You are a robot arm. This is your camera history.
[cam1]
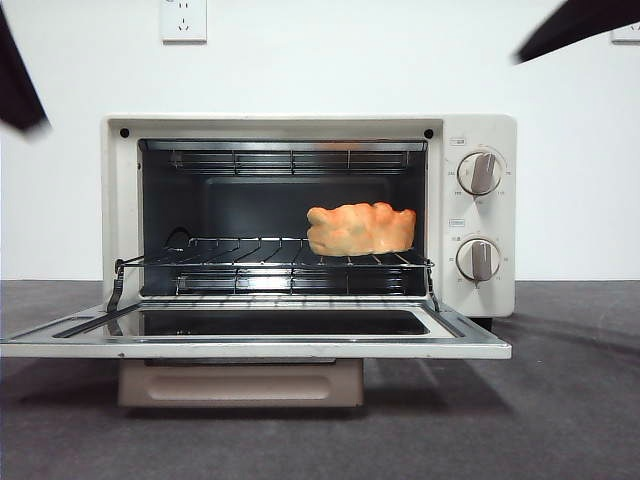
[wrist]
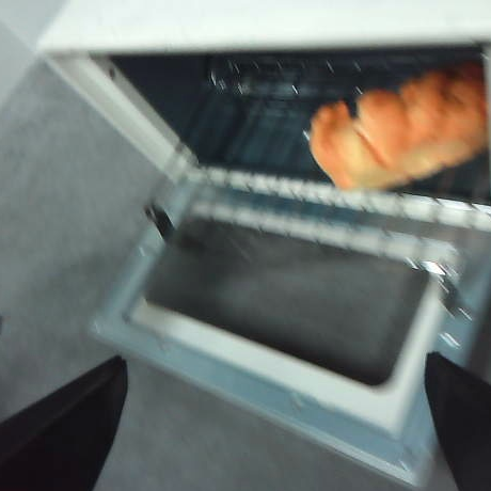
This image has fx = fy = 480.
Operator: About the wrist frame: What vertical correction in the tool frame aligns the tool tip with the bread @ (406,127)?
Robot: 4.1cm up.
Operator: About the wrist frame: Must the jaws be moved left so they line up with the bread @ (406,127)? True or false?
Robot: False.
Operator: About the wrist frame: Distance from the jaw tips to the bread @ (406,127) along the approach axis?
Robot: About 17.3cm.
